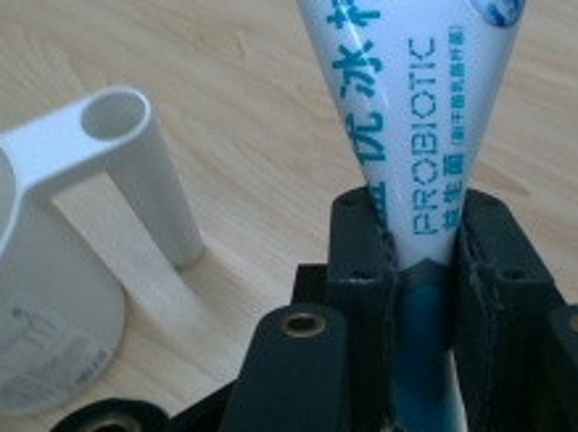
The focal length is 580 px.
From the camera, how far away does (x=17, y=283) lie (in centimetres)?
17.2

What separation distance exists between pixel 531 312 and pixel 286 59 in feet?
0.880

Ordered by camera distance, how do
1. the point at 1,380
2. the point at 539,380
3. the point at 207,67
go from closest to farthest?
the point at 539,380, the point at 1,380, the point at 207,67

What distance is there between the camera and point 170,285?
26.0cm

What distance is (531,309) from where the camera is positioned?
0.072 metres

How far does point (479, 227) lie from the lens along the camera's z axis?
86 millimetres

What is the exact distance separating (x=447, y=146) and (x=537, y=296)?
2.4cm

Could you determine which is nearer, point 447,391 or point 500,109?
point 447,391

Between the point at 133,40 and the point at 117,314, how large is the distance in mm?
170

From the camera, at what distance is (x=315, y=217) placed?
268 mm

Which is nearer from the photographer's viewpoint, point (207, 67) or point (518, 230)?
point (518, 230)

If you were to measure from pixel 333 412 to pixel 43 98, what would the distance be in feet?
1.017

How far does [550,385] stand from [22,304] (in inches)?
6.08

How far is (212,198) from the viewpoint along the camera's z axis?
0.280 meters

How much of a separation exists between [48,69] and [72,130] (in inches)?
6.92

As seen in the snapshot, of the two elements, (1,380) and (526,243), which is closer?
(526,243)

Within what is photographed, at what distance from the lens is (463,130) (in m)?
0.078

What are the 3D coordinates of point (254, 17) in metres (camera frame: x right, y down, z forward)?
(-0.019, -0.117, 0.337)

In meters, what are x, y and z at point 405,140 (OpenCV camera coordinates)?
(0.016, -0.011, 0.079)

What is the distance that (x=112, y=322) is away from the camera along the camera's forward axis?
0.776 feet

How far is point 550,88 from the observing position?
0.291 metres

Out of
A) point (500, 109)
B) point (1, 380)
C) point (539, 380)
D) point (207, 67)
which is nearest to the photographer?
point (539, 380)

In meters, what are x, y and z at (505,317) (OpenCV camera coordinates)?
(0.028, 0.013, 0.072)
